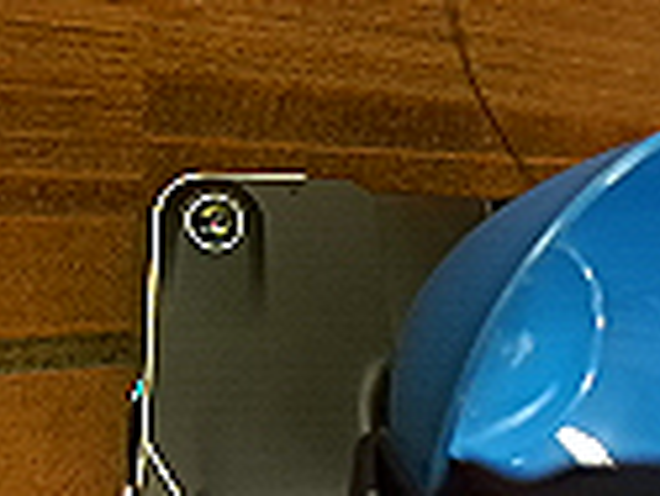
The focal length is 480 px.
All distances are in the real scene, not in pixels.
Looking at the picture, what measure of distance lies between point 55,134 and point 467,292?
2.427 feet

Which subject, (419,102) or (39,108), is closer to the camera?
(39,108)

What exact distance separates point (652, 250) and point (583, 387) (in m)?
0.06

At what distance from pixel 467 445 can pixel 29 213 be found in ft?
2.26

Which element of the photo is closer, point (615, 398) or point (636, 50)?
point (615, 398)

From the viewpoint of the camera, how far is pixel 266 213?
0.50 metres

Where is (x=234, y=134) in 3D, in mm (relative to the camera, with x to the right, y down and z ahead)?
(-156, -186, 778)

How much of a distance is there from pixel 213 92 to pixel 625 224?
0.72 m

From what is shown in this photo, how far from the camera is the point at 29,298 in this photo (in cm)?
63.8

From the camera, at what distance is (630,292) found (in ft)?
0.58

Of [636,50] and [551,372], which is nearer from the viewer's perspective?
[551,372]

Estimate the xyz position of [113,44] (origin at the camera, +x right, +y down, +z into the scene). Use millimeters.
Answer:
(-341, -321, 741)

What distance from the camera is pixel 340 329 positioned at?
0.49m

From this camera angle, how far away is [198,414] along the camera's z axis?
0.43 m

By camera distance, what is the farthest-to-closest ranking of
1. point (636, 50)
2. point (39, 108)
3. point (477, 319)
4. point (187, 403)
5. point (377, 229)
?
point (636, 50) > point (39, 108) > point (377, 229) > point (187, 403) > point (477, 319)

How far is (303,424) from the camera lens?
1.487 ft

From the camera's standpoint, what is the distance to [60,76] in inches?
27.84

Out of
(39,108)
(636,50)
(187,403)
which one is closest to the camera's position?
(187,403)

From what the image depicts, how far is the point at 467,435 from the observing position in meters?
0.17

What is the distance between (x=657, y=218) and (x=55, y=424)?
70.1cm

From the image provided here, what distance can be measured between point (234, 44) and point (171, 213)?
46.4cm

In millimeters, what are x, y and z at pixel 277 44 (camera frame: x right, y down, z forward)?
(-93, -356, 833)

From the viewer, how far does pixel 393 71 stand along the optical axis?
899mm
